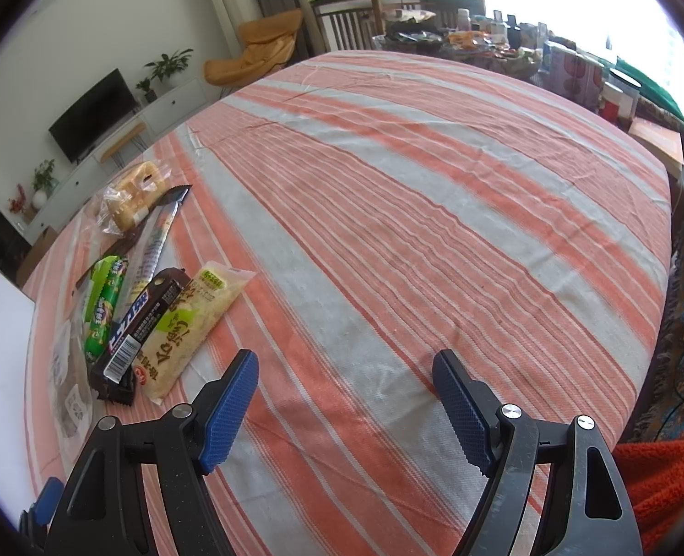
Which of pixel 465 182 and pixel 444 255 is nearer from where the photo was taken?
pixel 444 255

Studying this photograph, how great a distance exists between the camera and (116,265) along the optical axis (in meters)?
0.190

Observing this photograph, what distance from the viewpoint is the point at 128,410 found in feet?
0.448

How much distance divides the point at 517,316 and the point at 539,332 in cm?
1.5

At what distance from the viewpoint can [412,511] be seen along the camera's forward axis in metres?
0.086

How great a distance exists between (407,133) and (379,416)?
0.763ft

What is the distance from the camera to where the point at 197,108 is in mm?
2067

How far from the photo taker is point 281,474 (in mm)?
106

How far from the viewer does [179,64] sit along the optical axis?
5.647 feet

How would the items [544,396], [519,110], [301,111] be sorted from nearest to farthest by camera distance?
[544,396] < [519,110] < [301,111]

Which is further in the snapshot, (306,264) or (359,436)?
(306,264)

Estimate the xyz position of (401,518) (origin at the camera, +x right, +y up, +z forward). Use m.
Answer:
(0.025, -0.101, 0.085)

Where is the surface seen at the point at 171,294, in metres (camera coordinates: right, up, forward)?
(-0.115, -0.011, 0.166)

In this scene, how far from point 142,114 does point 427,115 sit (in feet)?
9.055

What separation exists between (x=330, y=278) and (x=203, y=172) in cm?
22.7

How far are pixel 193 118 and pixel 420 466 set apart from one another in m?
0.629

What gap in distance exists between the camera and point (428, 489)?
0.090 m

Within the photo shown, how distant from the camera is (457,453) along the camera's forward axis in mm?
96

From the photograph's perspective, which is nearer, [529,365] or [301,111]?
[529,365]

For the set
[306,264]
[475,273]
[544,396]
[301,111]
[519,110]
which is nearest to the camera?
[544,396]

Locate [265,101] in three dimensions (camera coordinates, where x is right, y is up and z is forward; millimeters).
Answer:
(-122, 282, 377)

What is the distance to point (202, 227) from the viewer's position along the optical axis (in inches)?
8.60

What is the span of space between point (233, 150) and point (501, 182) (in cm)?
28.2
